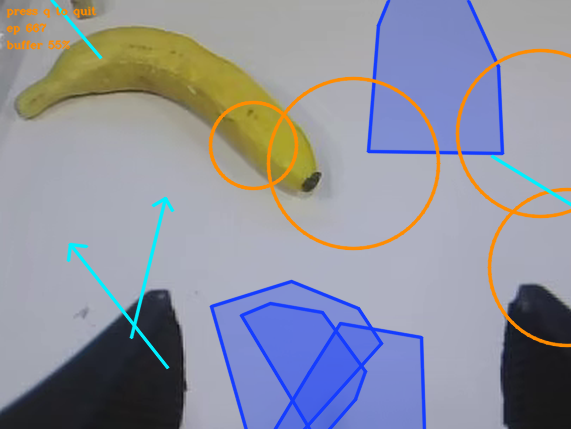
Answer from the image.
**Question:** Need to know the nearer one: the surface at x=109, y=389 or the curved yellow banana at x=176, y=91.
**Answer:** The surface at x=109, y=389

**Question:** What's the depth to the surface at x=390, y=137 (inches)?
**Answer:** 16.9 in

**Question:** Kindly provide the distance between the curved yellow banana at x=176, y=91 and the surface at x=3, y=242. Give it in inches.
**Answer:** 5.1 in

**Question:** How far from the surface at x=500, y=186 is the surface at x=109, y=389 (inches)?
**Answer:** 13.8 in

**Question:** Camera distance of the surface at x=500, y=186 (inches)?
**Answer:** 15.9 in

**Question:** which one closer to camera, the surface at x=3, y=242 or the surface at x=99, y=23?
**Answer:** The surface at x=3, y=242

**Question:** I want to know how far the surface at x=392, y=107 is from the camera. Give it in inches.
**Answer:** 17.5 in

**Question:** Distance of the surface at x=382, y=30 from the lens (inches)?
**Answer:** 19.2 in

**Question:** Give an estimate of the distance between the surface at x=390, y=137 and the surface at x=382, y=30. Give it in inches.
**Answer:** 4.1 in

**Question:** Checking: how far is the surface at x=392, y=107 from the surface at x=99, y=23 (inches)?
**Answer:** 8.7 in

